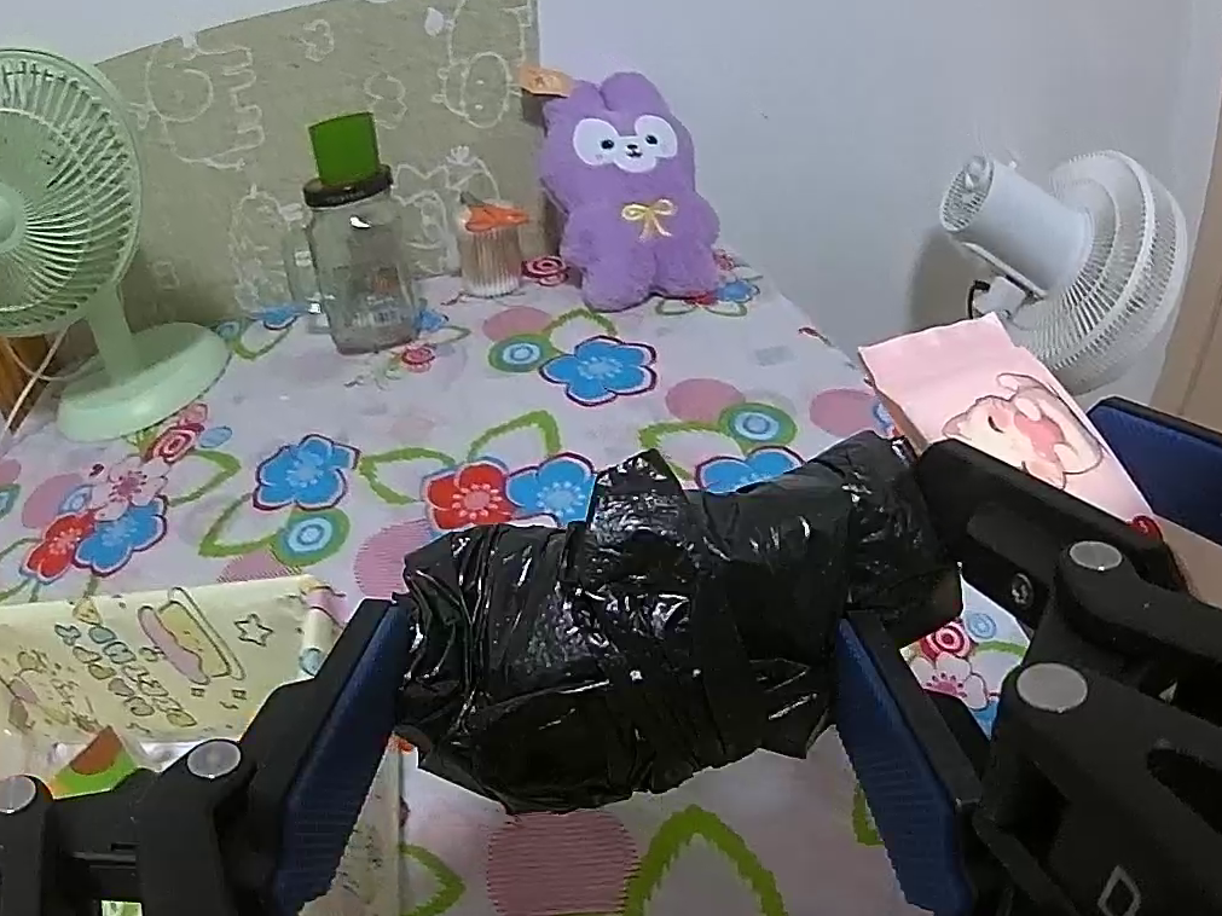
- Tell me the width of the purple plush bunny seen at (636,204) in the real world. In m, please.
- 0.12 m wide.
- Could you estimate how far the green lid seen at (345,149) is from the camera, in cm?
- Somewhere near 50 cm.
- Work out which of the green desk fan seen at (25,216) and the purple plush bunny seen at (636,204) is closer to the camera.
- Pretty sure it's the green desk fan.
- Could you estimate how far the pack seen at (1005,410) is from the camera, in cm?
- The camera is 13 cm from the pack seen at (1005,410).
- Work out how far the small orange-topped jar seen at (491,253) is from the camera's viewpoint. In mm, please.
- Its depth is about 631 mm.
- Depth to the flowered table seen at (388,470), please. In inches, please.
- It's about 18 in away.
